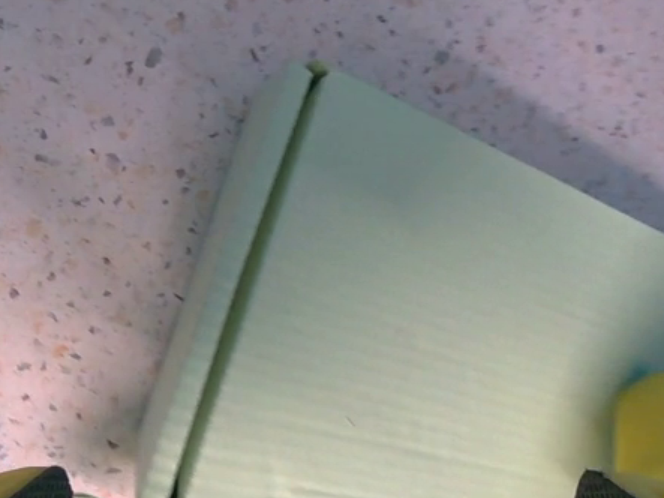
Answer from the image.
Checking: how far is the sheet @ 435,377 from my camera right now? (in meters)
I'd estimate 0.14 m.

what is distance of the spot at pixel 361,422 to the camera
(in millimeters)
It's about 137 mm away.

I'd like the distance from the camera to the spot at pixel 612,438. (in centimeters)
About 17 cm from the camera.

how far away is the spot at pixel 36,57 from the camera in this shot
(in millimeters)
140 mm from the camera.

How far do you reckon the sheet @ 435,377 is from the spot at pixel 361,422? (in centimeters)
Best guess: 2 cm.

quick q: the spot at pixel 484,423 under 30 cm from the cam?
yes

